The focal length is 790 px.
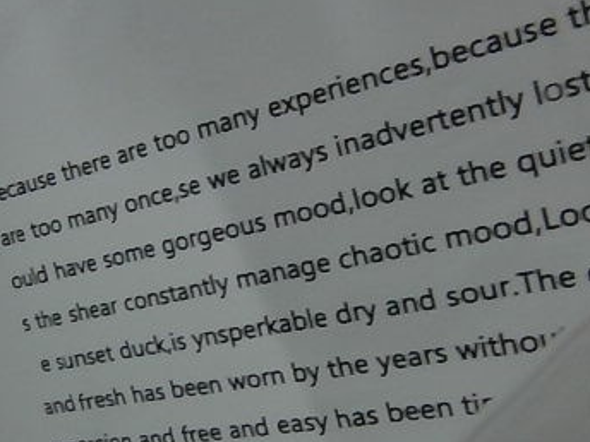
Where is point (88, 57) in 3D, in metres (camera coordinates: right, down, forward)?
(-0.095, -0.075, 0.360)

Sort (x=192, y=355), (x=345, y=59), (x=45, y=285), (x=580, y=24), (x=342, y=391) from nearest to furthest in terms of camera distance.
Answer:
(x=580, y=24), (x=345, y=59), (x=342, y=391), (x=192, y=355), (x=45, y=285)

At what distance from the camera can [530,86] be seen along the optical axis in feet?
0.96

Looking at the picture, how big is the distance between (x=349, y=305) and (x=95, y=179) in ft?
0.44

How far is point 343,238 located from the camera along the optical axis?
12.87 inches

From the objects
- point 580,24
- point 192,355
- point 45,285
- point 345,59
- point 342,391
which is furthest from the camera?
point 45,285

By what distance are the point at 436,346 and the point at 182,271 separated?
0.12 metres

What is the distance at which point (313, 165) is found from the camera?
327mm

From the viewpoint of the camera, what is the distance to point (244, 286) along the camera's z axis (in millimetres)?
348

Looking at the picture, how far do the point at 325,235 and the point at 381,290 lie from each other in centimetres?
3.2

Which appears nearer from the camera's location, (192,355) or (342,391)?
(342,391)

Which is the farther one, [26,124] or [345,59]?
[26,124]

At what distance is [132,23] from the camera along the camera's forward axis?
35.0 centimetres

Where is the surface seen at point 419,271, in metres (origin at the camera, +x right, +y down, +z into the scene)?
(0.049, 0.020, 0.317)

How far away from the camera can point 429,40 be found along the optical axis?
0.30 m

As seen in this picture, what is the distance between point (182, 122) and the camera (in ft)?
1.14

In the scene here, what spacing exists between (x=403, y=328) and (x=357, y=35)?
11.8 cm

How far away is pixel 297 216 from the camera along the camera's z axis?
333 mm

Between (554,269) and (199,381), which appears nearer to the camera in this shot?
(554,269)

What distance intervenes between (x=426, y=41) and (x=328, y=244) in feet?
0.29

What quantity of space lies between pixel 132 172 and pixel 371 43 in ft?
0.41

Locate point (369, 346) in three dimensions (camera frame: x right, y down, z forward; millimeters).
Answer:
(31, 52, 330)

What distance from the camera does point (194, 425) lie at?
1.213 feet
